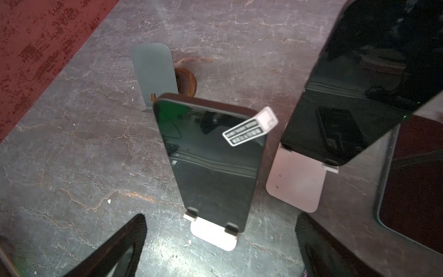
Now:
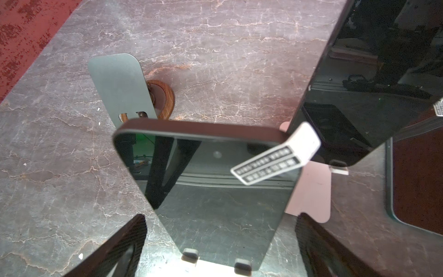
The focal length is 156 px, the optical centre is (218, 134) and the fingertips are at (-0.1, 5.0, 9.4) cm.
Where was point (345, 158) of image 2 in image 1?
[338, 159]
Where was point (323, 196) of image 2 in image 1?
[314, 191]
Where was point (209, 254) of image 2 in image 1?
[207, 214]
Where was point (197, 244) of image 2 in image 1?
[199, 205]
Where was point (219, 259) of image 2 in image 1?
[213, 217]
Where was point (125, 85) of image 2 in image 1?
[157, 68]
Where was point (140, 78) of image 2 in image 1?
[170, 65]
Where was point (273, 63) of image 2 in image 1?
[291, 64]
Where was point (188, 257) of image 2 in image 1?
[190, 212]
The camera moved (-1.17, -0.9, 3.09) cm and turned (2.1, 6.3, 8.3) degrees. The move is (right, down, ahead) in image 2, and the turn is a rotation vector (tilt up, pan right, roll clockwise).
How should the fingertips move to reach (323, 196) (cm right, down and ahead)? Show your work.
Match in image 1: (314, 191)
Lens distortion: small
Corrected for the turn = (314, 191) rotated by (-2.1, -6.3, -8.3) degrees = (300, 181)
Parallax in x = 300 - 323 = -23 px
Pixels from centre = 300 - 218 = 82 px
Depth = (focal length * move right - pixels from centre * move ahead) / parallax = (156 * (-1.17) - 82 * 3.09) / (-23) = (-182.52 - 253.38) / (-23) = -435.9 / (-23) = 19.0 cm
Right of the camera ≈ 12.8 cm
Down from the camera ≈ 7.1 cm
Offset = (right, down, depth) - fingertips = (12.8, 7.1, 19.0) - (-0.1, 5.0, 9.4) = (12.9, 2.1, 9.6) cm
If I closed now, would that point be between the fingertips? no
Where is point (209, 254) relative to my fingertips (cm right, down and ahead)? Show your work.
Match in image 1: (207, 214)
Lens distortion: small
Corrected for the turn = (207, 214) rotated by (-2.1, -6.3, -8.3) degrees = (202, 224)
Parallax in y = 224 - 254 = -30 px
Pixels from centre = 224 - 134 = 90 px
Depth = (focal length * move down - pixels from centre * move ahead) / parallax = (156 * (-0.9) - 90 * 3.09) / (-30) = (-140.4 - 278.1) / (-30) = -418.5 / (-30) = 13.9 cm
Right of the camera ≈ -0.8 cm
Down from the camera ≈ 10.0 cm
Offset = (right, down, depth) - fingertips = (-0.8, 10.0, 13.9) - (-0.1, 5.0, 9.4) = (-0.7, 5.0, 4.5) cm
If I closed now, would that point be between the fingertips? no
